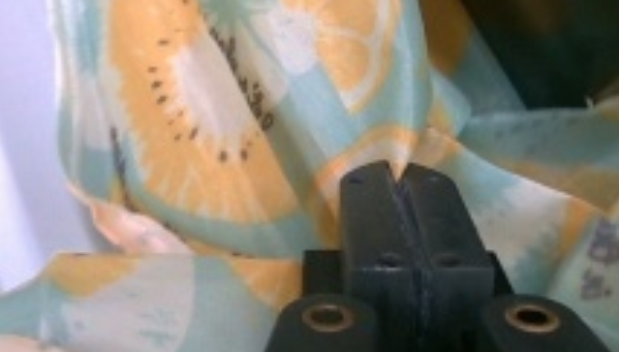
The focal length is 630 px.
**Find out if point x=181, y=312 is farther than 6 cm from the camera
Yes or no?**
yes

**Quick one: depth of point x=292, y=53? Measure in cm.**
Maybe 11.2 cm.

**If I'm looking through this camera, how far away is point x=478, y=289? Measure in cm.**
Estimated at 8.0 cm.

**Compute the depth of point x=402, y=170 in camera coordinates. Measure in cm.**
Maybe 10.6 cm.

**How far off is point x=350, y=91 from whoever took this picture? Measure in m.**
0.109 m, roughly.

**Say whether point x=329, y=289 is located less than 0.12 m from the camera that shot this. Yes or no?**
yes

